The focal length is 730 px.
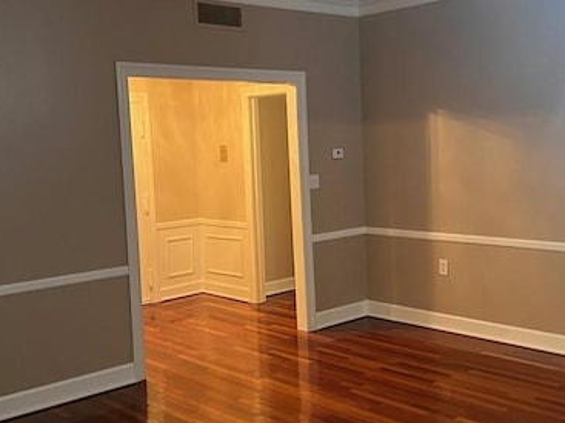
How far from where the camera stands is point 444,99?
536 centimetres

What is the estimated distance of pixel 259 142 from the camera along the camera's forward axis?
22.1 feet

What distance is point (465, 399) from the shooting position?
4.14 m

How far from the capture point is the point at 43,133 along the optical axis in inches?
169

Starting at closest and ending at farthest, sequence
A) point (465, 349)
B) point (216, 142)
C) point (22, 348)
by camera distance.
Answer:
1. point (22, 348)
2. point (465, 349)
3. point (216, 142)

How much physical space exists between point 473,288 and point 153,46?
2845 millimetres

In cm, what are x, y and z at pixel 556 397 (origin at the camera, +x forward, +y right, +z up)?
(409, 157, -107)

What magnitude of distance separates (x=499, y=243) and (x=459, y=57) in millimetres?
1376

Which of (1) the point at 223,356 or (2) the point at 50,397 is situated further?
(1) the point at 223,356

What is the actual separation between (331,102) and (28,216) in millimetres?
2566

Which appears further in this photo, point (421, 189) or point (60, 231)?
point (421, 189)

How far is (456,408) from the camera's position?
4.01 meters

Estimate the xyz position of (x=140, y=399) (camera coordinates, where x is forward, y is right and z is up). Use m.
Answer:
(4.43, -0.86, -1.14)

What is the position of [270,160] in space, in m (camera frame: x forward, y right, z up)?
(7.00, -0.12, 0.49)

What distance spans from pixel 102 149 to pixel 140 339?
1.25 meters

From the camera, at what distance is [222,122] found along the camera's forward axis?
23.0ft

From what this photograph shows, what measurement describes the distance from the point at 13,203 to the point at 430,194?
299cm

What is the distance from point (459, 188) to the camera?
5.34 metres

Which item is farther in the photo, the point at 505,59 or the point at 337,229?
the point at 337,229

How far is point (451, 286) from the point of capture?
5479 millimetres

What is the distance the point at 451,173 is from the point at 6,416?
339cm

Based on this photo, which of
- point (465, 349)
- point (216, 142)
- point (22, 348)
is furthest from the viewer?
point (216, 142)

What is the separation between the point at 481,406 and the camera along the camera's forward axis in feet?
13.2
